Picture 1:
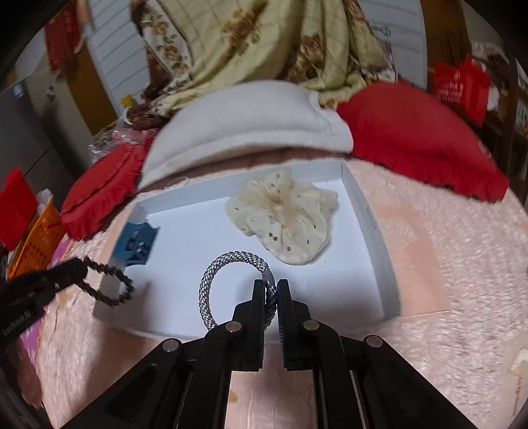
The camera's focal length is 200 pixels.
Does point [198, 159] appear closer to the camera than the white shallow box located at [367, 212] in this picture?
nope
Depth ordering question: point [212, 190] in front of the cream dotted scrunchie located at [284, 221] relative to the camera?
nope
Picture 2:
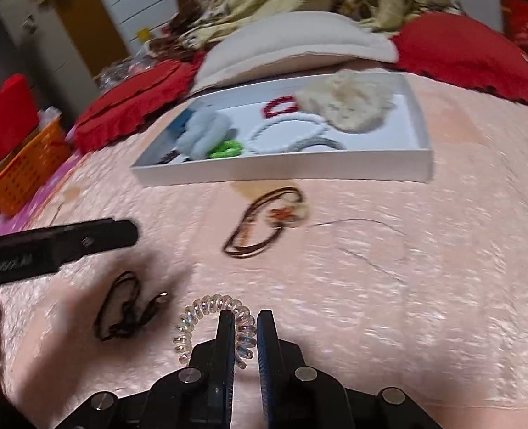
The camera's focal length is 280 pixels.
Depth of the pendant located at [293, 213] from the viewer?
The depth is 235 millimeters.
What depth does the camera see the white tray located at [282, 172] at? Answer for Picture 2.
Roughly 268 millimeters.
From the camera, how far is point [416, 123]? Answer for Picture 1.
About 231 millimeters.
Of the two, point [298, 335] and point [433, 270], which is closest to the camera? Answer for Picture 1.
The closer one is point [298, 335].
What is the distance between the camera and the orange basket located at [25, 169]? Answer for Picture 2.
Estimated at 527 millimeters.
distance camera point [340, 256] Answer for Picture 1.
Depth: 199 millimeters.
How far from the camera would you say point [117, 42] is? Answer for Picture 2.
It's roughly 1158 millimeters from the lens.
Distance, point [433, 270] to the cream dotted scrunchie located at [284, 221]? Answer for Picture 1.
Estimated: 175 millimeters.
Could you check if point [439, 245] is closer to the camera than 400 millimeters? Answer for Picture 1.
yep
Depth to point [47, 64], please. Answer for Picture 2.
Roughly 1265 millimeters from the viewpoint.
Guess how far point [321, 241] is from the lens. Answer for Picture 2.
208 millimeters from the camera.
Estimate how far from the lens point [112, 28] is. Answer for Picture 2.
Depth: 1098 millimeters.
